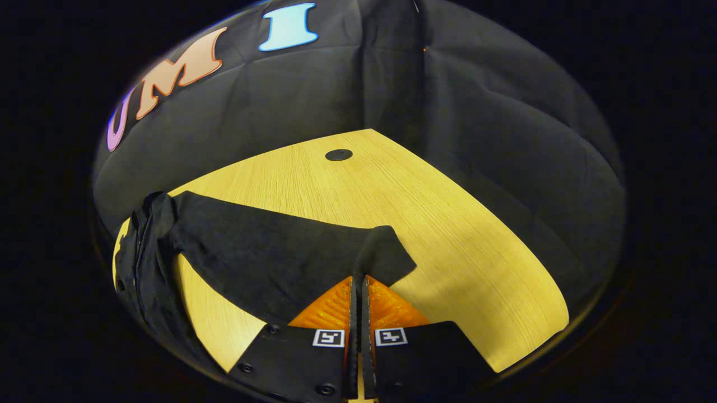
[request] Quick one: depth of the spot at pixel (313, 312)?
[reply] Approximately 9.4 cm.
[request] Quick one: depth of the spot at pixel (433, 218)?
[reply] Approximately 23.9 cm.
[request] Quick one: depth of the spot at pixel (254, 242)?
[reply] Approximately 21.6 cm.
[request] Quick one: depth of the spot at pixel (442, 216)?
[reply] Approximately 23.9 cm.
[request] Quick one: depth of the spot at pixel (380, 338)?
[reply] Approximately 6.5 cm.
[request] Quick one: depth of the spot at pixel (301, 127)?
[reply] Approximately 50.4 cm.
